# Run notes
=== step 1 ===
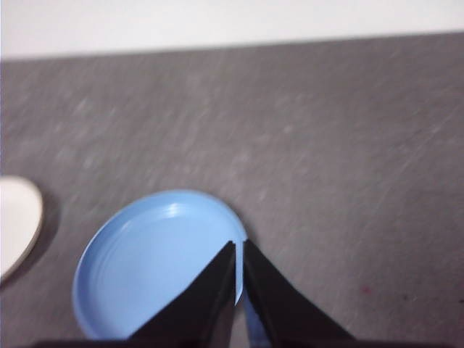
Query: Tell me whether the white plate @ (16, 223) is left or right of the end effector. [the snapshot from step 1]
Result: Left.
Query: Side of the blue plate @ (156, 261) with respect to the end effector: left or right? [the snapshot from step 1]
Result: Left.
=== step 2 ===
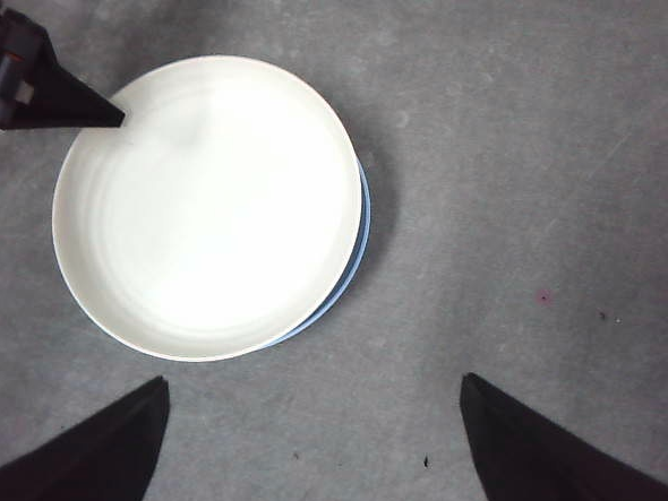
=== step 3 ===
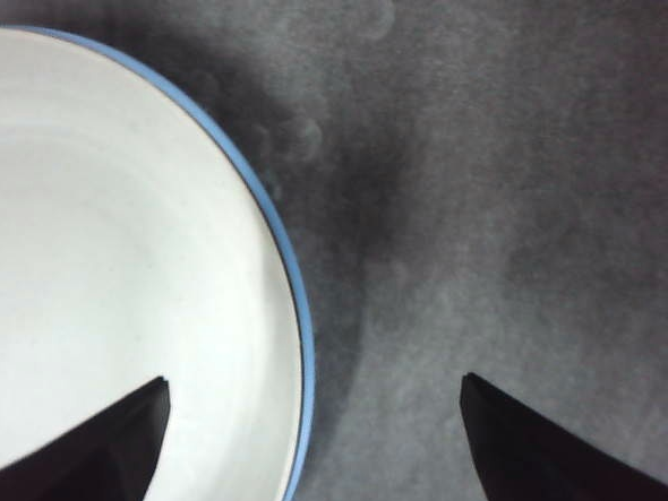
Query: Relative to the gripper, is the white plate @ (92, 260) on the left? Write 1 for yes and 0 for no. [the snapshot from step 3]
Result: 1
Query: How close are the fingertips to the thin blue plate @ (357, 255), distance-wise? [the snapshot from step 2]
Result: Approximately 9.0 in.
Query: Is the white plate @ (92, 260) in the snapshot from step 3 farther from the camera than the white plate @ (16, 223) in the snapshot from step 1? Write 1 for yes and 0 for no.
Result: 0
